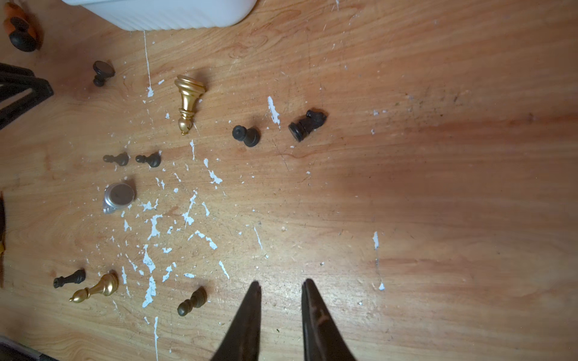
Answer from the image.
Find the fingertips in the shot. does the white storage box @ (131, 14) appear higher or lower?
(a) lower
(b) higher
b
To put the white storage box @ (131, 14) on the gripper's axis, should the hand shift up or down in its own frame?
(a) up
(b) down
a
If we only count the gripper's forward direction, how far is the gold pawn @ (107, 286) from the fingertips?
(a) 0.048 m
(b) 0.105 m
b
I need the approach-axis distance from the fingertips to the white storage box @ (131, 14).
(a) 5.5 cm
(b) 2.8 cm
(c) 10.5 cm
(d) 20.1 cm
d
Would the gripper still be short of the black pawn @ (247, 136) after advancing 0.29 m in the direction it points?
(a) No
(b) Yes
a
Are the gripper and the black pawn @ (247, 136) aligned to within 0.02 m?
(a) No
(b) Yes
a
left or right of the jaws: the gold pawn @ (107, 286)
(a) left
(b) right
a
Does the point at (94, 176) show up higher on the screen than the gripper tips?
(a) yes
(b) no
a
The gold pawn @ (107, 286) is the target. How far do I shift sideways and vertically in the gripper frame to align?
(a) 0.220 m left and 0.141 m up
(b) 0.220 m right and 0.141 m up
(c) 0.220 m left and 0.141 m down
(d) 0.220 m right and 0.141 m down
c
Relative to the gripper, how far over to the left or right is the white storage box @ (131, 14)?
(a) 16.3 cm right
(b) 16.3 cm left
b
